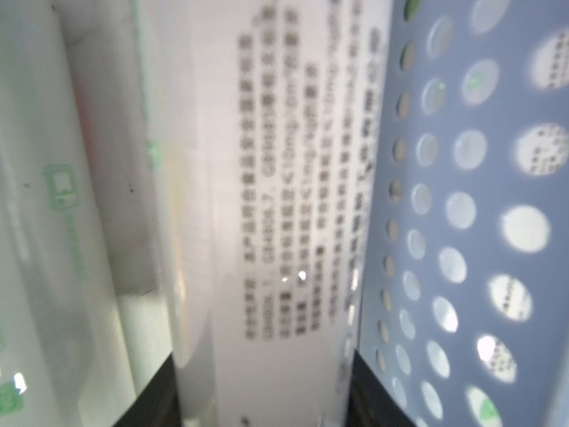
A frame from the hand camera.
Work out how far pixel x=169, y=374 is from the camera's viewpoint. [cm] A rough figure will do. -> 7 centimeters
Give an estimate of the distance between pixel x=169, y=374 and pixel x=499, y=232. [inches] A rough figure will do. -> 4 inches
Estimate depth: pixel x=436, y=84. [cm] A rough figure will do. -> 7 centimeters
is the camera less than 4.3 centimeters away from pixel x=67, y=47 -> No
